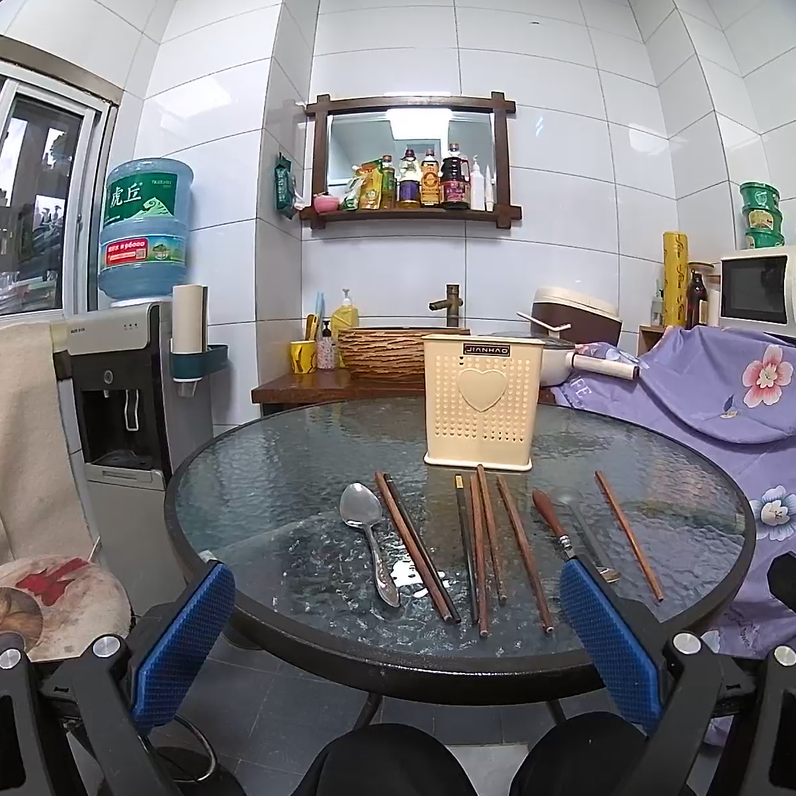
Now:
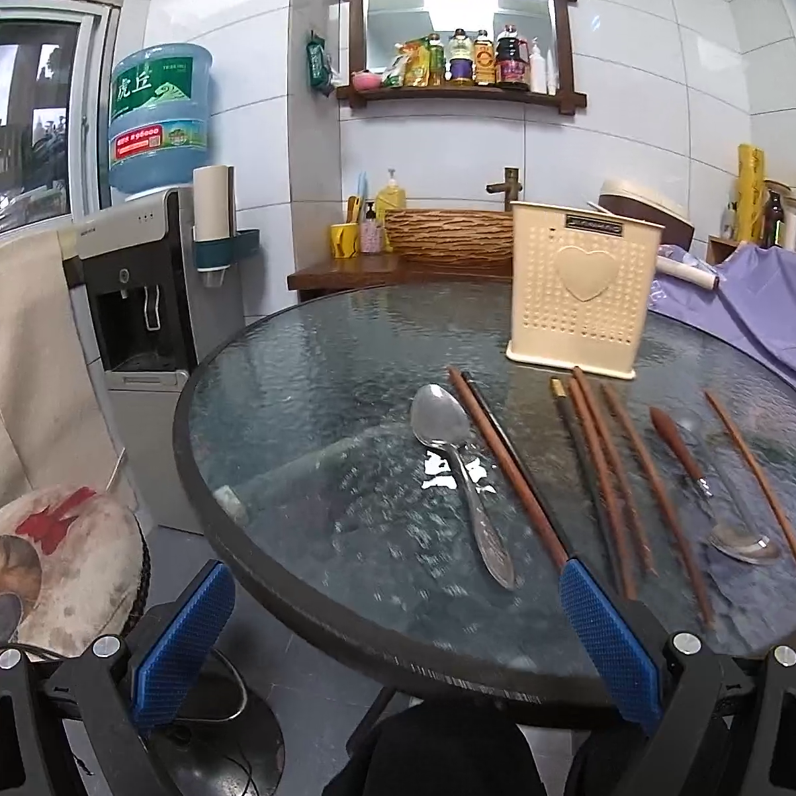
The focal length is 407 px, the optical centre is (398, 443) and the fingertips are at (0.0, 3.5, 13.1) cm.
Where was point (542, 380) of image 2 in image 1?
[450, 477]
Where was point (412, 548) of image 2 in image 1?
[333, 587]
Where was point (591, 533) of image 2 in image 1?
[461, 577]
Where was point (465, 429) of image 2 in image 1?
[378, 513]
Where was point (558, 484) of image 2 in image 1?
[446, 548]
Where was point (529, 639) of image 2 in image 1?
[407, 636]
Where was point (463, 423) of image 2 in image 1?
[376, 509]
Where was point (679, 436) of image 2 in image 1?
[554, 508]
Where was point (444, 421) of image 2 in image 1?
[362, 508]
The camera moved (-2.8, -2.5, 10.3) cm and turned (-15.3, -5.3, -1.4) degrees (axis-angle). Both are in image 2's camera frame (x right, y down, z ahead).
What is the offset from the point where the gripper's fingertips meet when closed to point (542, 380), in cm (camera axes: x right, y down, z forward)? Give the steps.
Same point in image 1: (450, 477)
Lens distortion: too large to triangulate
Depth ≈ 34.5 cm
Right of the camera ≈ 12.9 cm
Down from the camera ≈ -5.7 cm
Offset = (right, down, depth) − fingertips = (12.9, -5.7, 34.5) − (0.0, 3.5, 13.1) = (12.9, -9.2, 21.4) cm
If I closed now, would that point be between the fingertips? no
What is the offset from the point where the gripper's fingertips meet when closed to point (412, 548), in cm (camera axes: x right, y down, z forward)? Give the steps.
Same point in image 1: (333, 587)
Lens distortion: too large to triangulate
Depth ≈ 18.6 cm
Right of the camera = (x − centre x) × depth ÷ focal length = (412 − 398) × 18.6 ÷ 407 = 0.6 cm
Down from the camera = (y − centre y) × depth ÷ focal length = (548 − 443) × 18.6 ÷ 407 = 4.8 cm
Offset = (right, down, depth) − fingertips = (0.6, 4.8, 18.6) − (0.0, 3.5, 13.1) = (0.6, 1.3, 5.5) cm
If I closed now, would that point be between the fingertips? no
